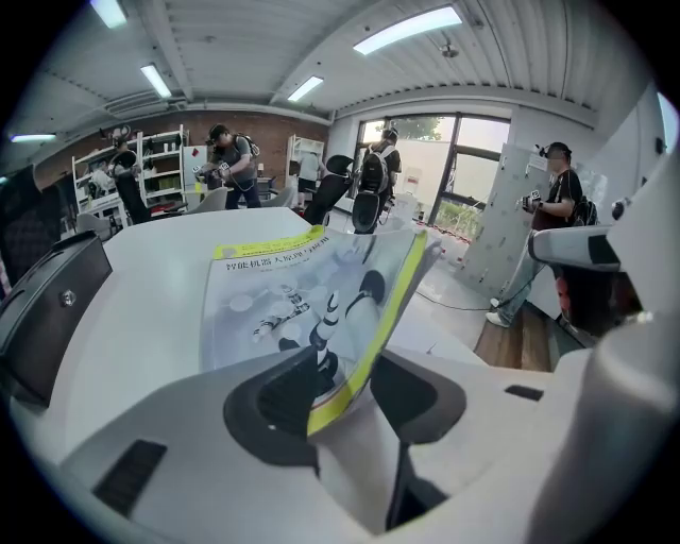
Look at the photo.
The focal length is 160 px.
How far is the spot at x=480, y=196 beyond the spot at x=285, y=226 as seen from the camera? Roughly 1.64m.
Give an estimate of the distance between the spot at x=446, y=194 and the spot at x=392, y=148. Roughly 1.64m.
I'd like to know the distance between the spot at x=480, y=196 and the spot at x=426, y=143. Roughly 1.43m.
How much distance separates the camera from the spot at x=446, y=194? Roughly 2.43m.
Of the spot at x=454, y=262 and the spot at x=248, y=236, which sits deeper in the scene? The spot at x=454, y=262.
